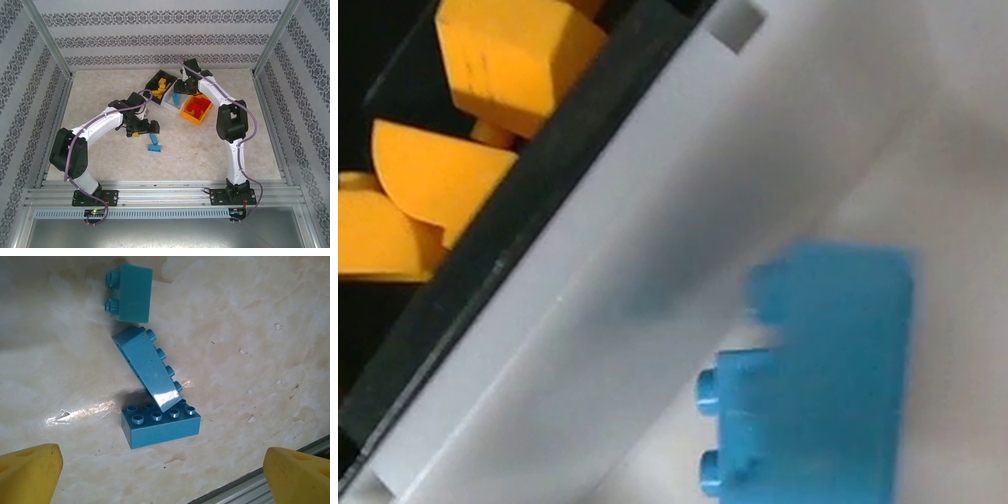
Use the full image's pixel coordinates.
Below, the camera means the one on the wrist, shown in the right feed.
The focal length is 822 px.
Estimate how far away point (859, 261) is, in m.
0.146
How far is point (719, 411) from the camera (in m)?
0.155
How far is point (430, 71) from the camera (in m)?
0.218
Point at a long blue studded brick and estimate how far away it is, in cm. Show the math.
Pixel: (809, 450)
Edge pixels: (703, 458), (895, 478)
Size in the image = √((895 − 703)² + (478 − 458)²) = 193 px
Actual size ≈ 3.7 cm
Distance from the camera = focal length × actual size ÷ size in the image = 822 × 3.7 ÷ 193 = 15.8 cm
